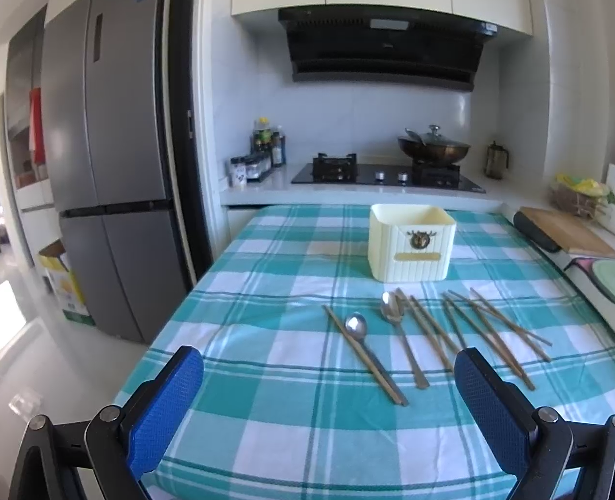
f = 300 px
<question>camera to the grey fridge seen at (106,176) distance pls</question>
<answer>103.6 centimeters.</answer>
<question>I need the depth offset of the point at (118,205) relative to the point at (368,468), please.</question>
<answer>83.8 centimeters.</answer>
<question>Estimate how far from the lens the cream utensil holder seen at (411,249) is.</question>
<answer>55.0 centimeters.</answer>
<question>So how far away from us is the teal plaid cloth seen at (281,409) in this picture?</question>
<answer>33.4 centimeters.</answer>
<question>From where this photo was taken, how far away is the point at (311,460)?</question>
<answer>26.5 centimeters.</answer>
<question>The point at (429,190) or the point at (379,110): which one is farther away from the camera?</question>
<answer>The point at (379,110).</answer>
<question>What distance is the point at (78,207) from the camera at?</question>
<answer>113.4 centimeters.</answer>
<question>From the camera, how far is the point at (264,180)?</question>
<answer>120.4 centimeters.</answer>
